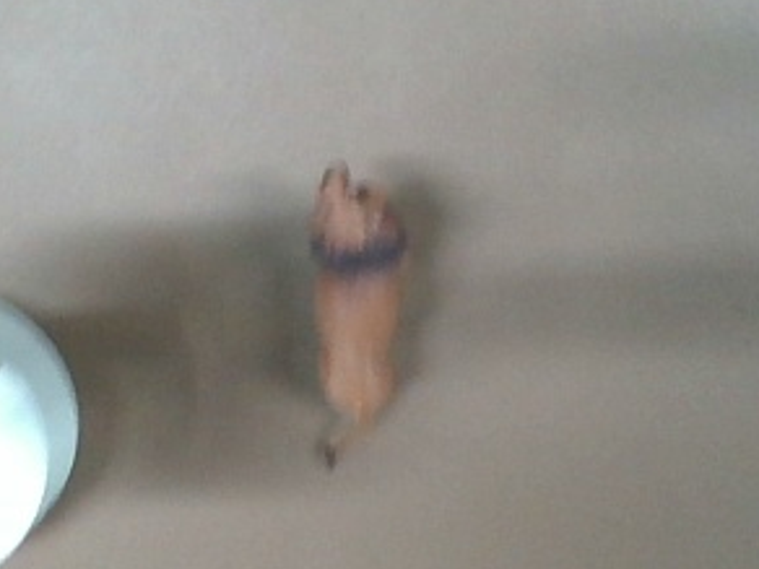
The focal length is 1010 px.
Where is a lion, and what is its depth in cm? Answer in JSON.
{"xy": [357, 315], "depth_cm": 35.0}
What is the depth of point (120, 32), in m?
0.395
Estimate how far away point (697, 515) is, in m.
0.409
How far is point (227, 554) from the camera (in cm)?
43.4
